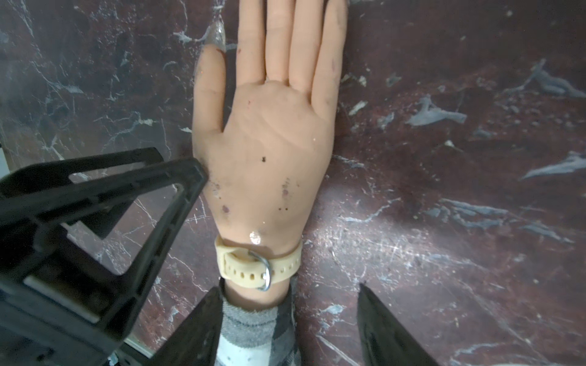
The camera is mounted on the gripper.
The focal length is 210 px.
(1) how much do we shift the wrist sideways to center the fingers on the strap
Give it in cm.
Solution: 2.7 left
